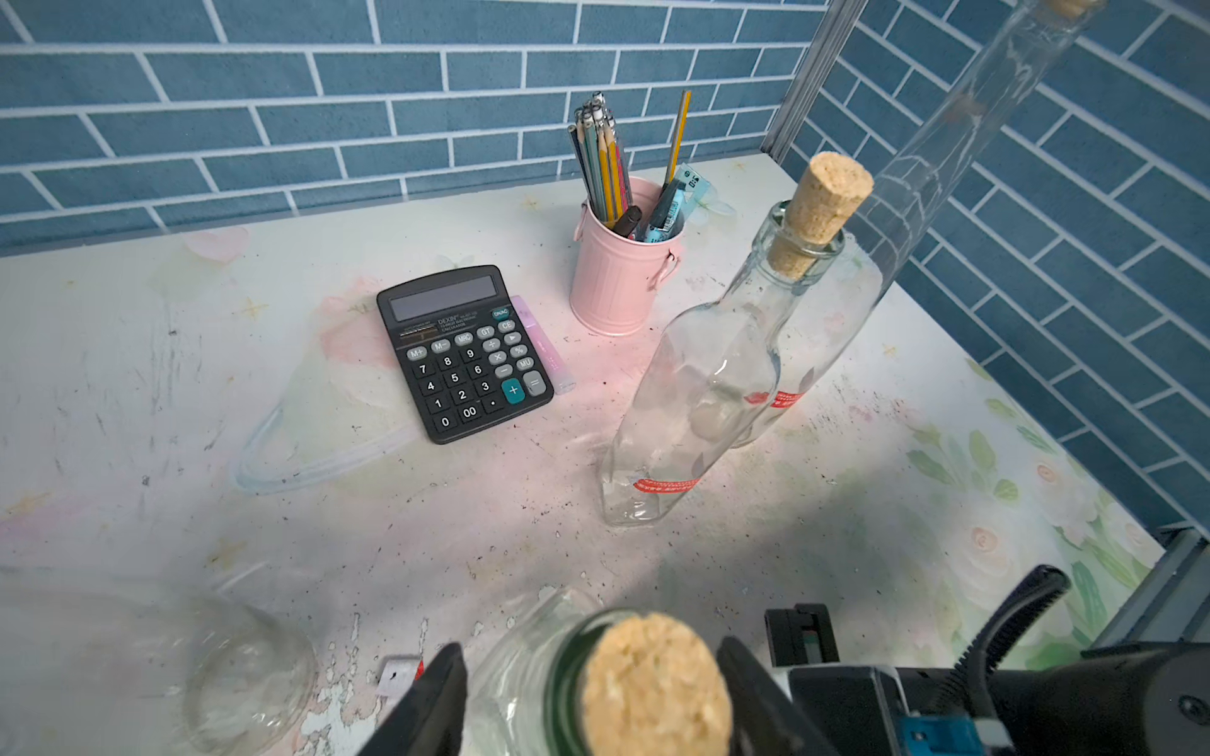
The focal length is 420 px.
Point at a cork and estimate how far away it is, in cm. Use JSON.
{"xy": [838, 184], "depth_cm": 13.8}
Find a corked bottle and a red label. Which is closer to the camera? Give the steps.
Corked bottle: pixel (712, 373), depth ≈ 20.3 cm
Red label: pixel (653, 486), depth ≈ 28.4 cm
Depths: 20.3 < 28.4
Closer to the camera: corked bottle
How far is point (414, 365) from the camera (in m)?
0.371
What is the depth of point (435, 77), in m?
0.445
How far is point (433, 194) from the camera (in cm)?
53.7
